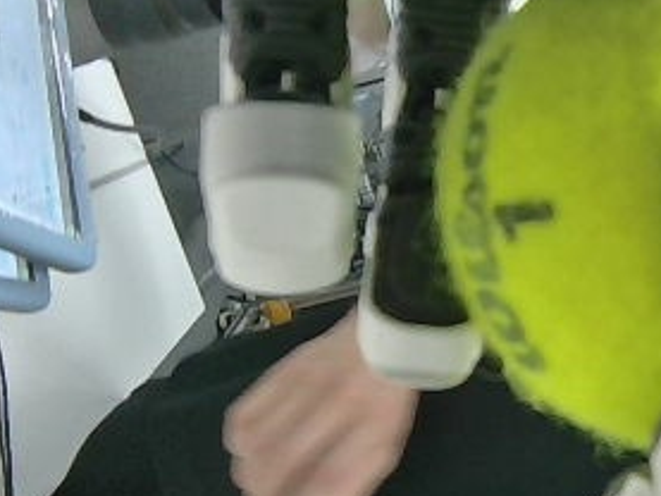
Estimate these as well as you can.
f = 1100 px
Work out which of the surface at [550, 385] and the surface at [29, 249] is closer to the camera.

The surface at [550, 385].

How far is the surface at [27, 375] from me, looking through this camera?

Approximately 85.4 cm.

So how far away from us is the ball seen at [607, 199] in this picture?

Approximately 9.6 cm.

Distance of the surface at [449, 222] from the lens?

Approximately 10.8 cm.

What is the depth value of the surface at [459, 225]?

Approximately 10.7 cm.

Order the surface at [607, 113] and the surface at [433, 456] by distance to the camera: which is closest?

The surface at [607, 113].

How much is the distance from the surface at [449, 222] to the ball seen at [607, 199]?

Approximately 1.8 cm.

